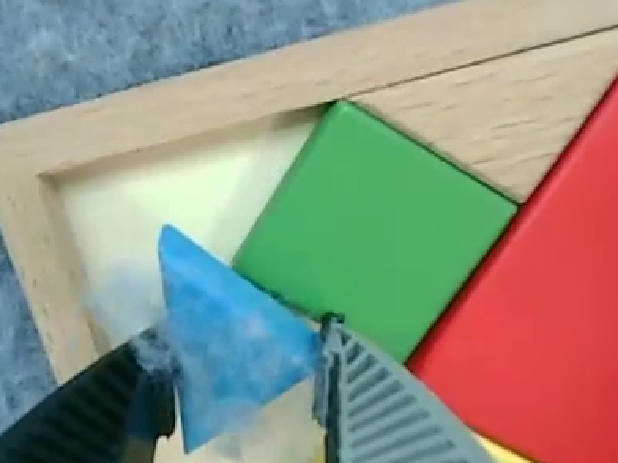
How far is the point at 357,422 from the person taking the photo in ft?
0.326

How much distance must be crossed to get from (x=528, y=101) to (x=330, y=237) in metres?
0.038

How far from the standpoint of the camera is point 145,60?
0.394 feet

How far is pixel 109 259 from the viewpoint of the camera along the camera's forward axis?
0.129 m

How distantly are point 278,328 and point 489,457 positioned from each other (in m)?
0.038

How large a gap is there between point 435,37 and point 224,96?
3.5 cm

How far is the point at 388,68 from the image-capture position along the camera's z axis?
0.379 feet

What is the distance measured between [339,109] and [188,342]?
0.045m

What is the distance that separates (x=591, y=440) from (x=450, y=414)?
56 mm

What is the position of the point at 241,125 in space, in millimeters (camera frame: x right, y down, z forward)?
(-11, -18, 117)

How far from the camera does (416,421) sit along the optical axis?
0.099 metres

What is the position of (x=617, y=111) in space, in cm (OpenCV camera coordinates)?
(4.9, -1.9, 12.0)

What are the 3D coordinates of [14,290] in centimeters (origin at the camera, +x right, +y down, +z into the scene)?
(-5.7, 1.1, 13.3)

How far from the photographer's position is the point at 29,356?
5.42 inches

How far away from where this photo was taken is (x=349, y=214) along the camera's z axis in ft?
0.399

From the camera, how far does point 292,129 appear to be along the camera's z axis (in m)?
0.119

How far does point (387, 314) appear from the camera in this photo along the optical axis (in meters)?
0.129

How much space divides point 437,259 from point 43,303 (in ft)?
0.239
